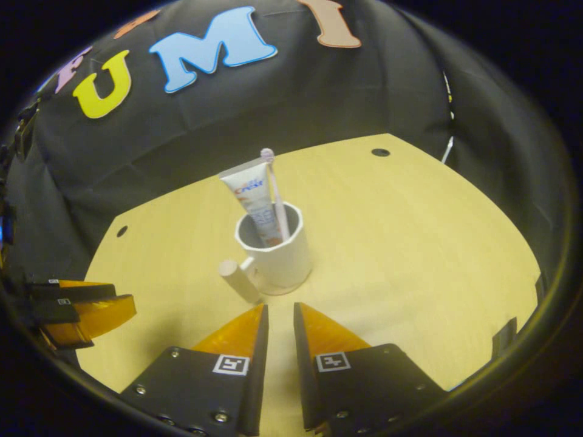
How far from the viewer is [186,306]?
267 millimetres

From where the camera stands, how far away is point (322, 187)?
1.466ft

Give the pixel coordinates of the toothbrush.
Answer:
[276,194]

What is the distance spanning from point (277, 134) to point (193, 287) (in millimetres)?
500

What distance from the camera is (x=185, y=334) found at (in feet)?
0.74

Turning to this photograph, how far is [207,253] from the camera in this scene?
1.168 ft

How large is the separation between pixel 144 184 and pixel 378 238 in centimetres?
72.0

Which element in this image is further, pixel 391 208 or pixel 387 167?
pixel 387 167

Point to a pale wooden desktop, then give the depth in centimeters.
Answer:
(405,243), 28.6 centimeters

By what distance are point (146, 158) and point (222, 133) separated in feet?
0.90

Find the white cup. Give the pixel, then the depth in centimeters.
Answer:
(277,255), 20.1 centimeters

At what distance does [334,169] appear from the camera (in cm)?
49.8

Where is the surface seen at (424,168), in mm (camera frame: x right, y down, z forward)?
(366, -156, 427)

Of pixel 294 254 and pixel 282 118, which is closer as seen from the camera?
pixel 294 254

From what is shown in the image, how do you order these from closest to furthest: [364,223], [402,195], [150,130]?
[364,223]
[402,195]
[150,130]

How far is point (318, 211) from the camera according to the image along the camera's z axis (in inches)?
15.28

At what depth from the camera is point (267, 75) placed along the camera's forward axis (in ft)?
1.24

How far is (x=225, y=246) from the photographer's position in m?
0.36

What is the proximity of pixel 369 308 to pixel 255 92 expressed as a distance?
1.922 ft

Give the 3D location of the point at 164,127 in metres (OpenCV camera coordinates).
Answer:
(-0.358, -0.305, 0.416)
